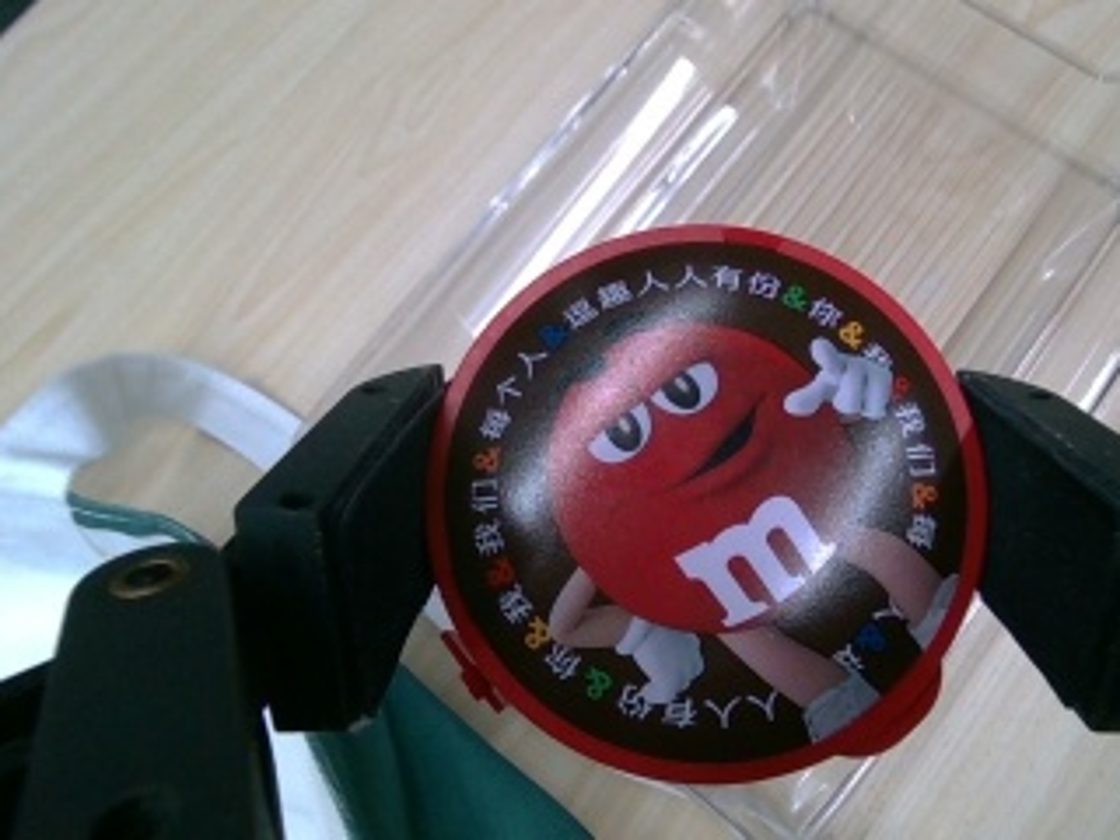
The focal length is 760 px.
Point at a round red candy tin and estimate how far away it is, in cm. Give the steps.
Location: (705, 523)
Opposite edges: (707, 229), (707, 782)
Apparent span = 782 - 229 = 553 px
Physical span ≈ 5.7 cm
Depth = focal length × physical span / apparent span = 760 × 5.7 / 553 = 7.8 cm
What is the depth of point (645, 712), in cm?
7.5
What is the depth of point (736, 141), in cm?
29.1
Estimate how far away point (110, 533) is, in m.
0.195
